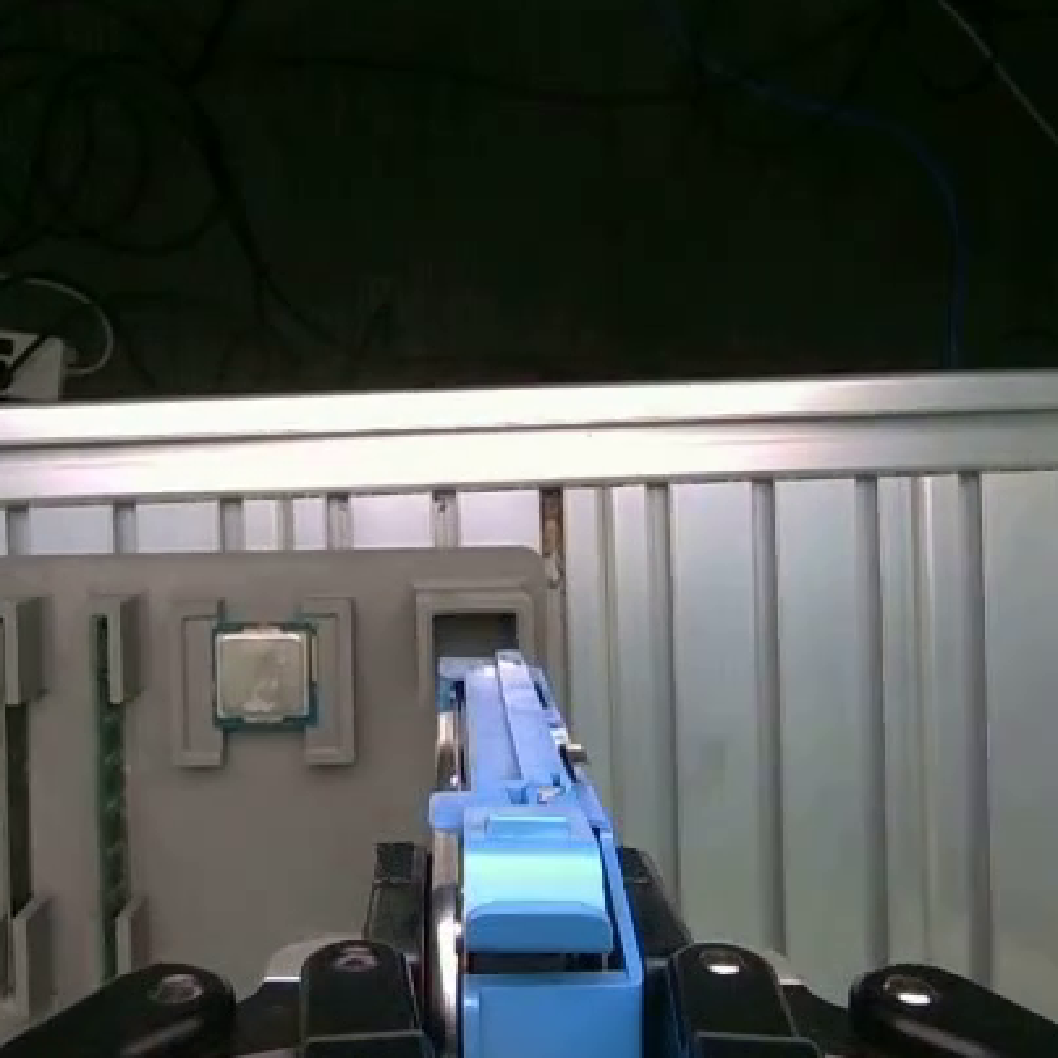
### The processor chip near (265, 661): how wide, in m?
0.034 meters, roughly.

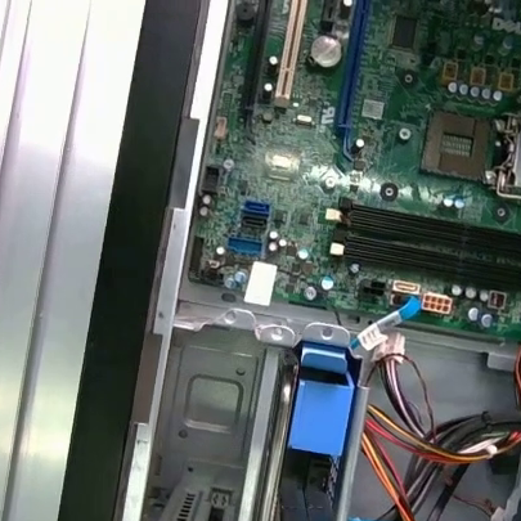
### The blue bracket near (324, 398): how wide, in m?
0.022 meters, roughly.

